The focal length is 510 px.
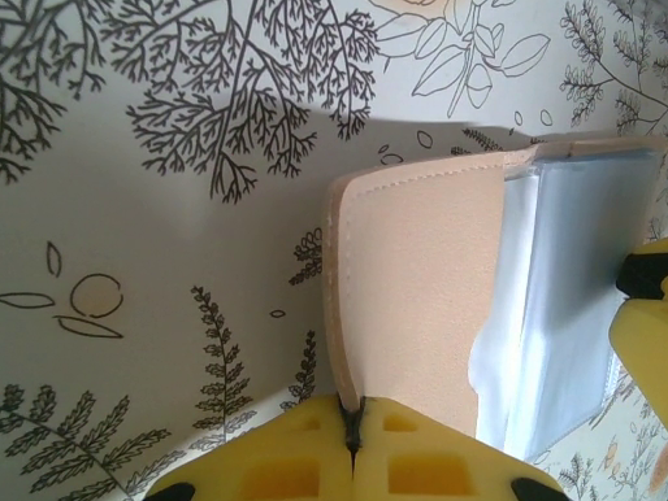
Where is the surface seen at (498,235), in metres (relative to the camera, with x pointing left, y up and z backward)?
(-0.039, 0.004, -0.120)

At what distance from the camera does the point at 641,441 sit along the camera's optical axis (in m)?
0.27

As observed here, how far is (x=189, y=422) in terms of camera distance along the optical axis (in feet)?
0.31

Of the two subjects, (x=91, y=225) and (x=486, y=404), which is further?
(x=486, y=404)

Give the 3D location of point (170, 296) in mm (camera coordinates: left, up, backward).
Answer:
(27, -8, -85)

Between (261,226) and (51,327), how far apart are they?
0.120ft

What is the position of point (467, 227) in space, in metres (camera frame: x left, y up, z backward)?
(-0.029, 0.005, -0.110)

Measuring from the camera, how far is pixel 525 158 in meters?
0.12

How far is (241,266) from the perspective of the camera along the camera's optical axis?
91 mm

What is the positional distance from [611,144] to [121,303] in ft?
0.49

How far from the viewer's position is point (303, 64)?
0.287 feet

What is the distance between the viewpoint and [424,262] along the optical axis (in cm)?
10.2

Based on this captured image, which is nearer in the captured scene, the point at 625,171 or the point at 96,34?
the point at 96,34

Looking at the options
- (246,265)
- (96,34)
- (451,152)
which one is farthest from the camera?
(451,152)

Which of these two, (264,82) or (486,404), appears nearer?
(264,82)

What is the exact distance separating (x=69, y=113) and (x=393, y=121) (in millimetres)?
60

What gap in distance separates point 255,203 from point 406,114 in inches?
1.52

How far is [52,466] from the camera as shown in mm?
80

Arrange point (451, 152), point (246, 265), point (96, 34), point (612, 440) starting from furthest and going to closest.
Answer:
point (612, 440) > point (451, 152) > point (246, 265) > point (96, 34)

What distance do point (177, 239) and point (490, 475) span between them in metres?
0.06

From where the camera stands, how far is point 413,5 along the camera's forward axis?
99 mm

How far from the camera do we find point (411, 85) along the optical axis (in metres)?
0.10
